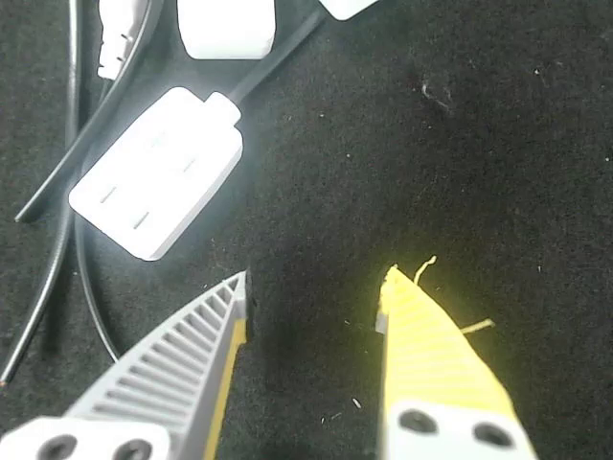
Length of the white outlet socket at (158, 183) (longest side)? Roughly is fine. About 0.06 m
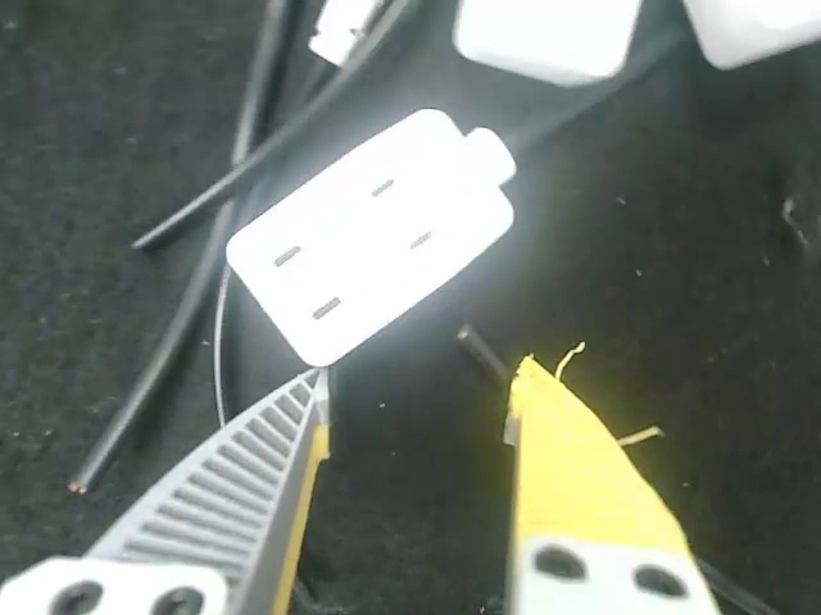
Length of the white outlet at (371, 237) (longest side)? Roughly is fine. About 0.06 m
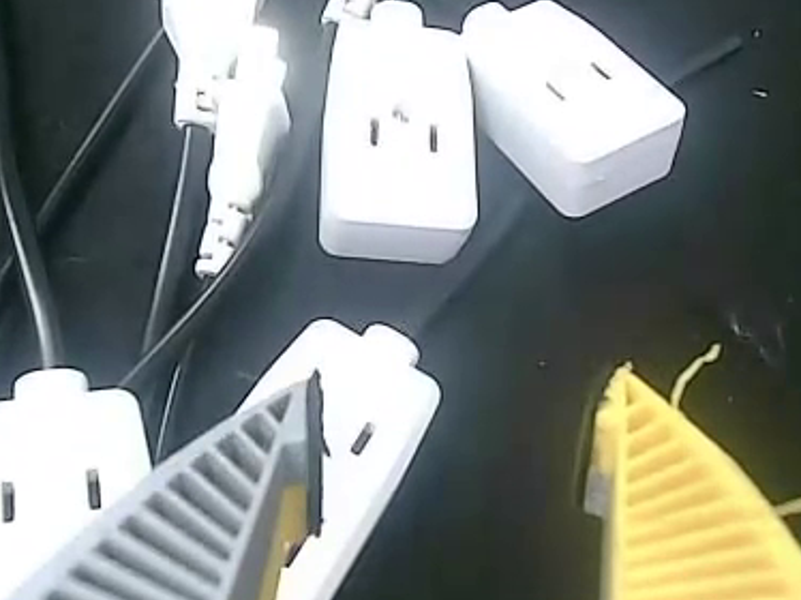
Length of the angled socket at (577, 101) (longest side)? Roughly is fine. About 0.06 m
